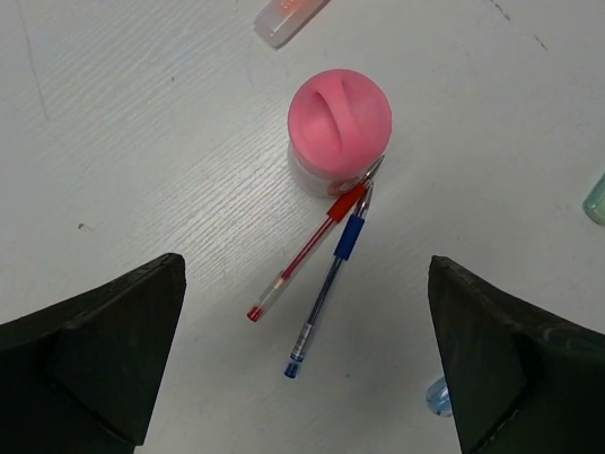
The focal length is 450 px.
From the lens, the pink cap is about 16.5 cm away.
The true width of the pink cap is 4.0 cm.
